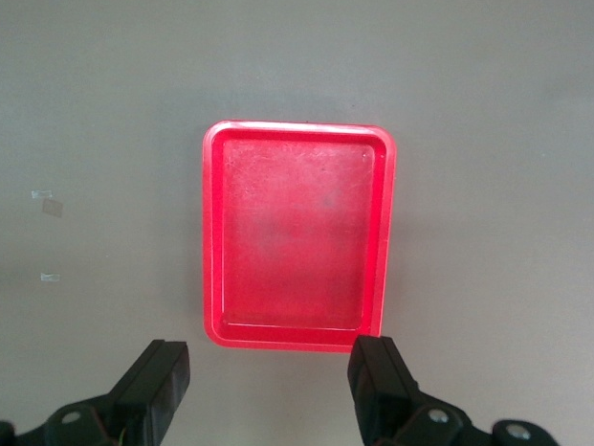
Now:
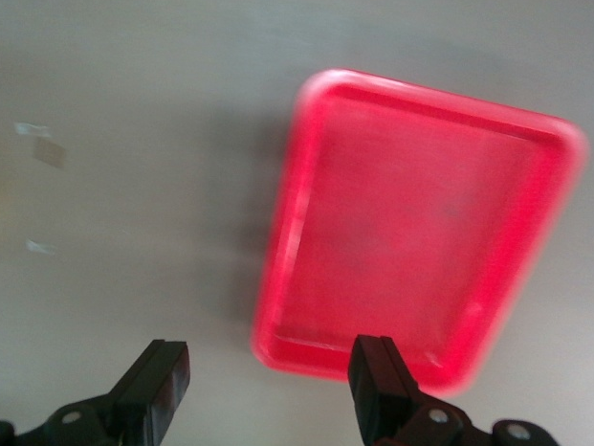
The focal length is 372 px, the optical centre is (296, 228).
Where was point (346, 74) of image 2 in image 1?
[228, 123]
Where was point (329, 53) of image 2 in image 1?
[219, 113]
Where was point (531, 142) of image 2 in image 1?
[367, 145]
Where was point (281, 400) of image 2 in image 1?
[242, 382]
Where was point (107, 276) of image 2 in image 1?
[97, 292]
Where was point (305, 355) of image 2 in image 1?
[248, 333]
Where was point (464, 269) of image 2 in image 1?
[352, 245]
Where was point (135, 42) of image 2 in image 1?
[100, 129]
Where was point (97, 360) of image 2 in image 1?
[95, 366]
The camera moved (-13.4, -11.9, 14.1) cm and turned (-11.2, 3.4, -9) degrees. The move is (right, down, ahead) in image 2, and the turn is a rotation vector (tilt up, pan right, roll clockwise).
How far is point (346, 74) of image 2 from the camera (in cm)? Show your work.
In image 1: (228, 123)
Lens distortion: small
With the camera's turn undone = (228, 123) rotated by (11.2, -3.4, 9) degrees = (223, 25)
Parallax in x = 223 − 346 = -123 px
Pixels from centre = 223 − 296 = -73 px
Depth = (focal length × move right − pixels from centre × move ahead) ÷ parallax = (372 × (-13.4) − (-73) × 14.1) ÷ (-123) = (-4984.8 − (-1029.3)) ÷ (-123) = -3955.5 ÷ (-123) = 32.2 cm
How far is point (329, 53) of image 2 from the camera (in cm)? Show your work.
In image 1: (219, 113)
Lens distortion: small
With the camera's turn undone = (219, 113) rotated by (11.2, -3.4, 9) degrees = (215, 11)
Parallax in x = 215 − 329 = -114 px
Pixels from centre = 215 − 296 = -81 px
Depth = (focal length × move right − pixels from centre × move ahead) ÷ parallax = (372 × (-13.4) − (-81) × 14.1) ÷ (-114) = (-4984.8 − (-1142.1)) ÷ (-114) = -3842.7 ÷ (-114) = 33.7 cm
